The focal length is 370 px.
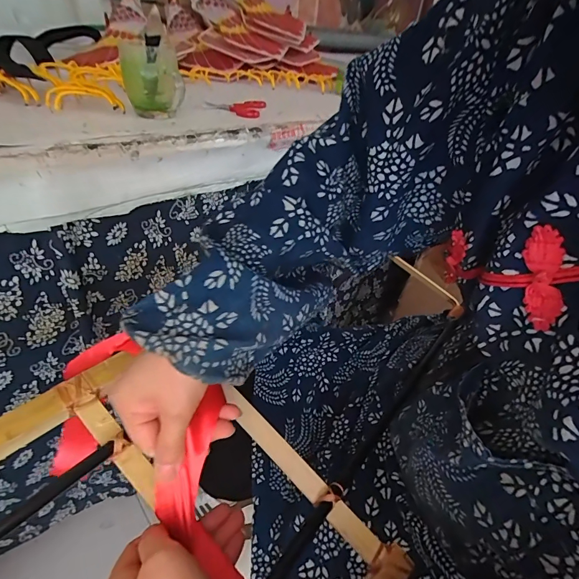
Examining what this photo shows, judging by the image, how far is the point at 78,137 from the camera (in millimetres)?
441

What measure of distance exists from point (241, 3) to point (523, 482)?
1.285 m

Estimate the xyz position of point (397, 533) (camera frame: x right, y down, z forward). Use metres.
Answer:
(0.109, 0.245, 0.368)

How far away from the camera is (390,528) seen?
37.3 cm

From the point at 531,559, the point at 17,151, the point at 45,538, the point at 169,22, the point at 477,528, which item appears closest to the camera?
the point at 531,559

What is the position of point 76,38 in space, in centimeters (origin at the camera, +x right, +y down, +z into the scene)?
(-63.8, -75.2, 109.7)

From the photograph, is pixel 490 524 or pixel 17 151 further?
pixel 17 151

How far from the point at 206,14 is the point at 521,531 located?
132.1 cm

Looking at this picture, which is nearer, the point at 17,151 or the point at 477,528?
the point at 477,528

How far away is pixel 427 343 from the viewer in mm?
469

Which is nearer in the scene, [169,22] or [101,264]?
[101,264]

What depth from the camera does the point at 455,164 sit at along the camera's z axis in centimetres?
27.7

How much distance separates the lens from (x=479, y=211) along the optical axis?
0.839 feet

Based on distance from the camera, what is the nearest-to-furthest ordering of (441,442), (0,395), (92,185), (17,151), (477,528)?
(477,528), (441,442), (17,151), (92,185), (0,395)

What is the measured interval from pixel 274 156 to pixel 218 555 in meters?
0.544

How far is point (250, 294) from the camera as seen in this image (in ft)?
0.855

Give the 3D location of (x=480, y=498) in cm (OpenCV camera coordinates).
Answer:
(14.9, 16.3, 28.6)

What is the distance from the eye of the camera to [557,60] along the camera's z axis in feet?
0.618

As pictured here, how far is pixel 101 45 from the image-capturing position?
0.915 meters

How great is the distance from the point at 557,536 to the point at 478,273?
18.7 centimetres

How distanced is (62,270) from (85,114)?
0.754 ft

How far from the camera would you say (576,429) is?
183 mm

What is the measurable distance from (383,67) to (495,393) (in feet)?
0.909
